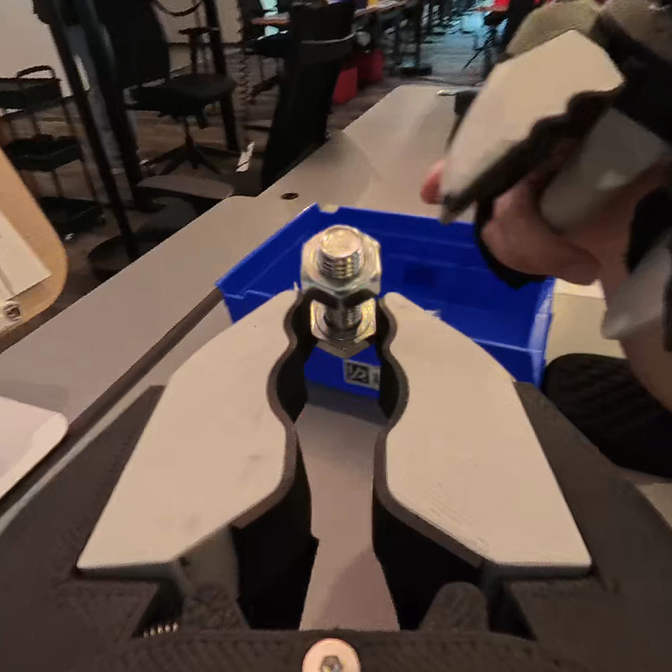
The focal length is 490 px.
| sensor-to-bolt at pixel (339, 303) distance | 0.105 metres |
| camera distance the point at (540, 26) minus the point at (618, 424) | -0.246 metres |
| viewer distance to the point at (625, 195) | 0.187 metres |
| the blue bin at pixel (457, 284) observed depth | 0.569 metres |
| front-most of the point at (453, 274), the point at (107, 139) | the point at (453, 274) |
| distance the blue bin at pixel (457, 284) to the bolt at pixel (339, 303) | 0.489 metres |
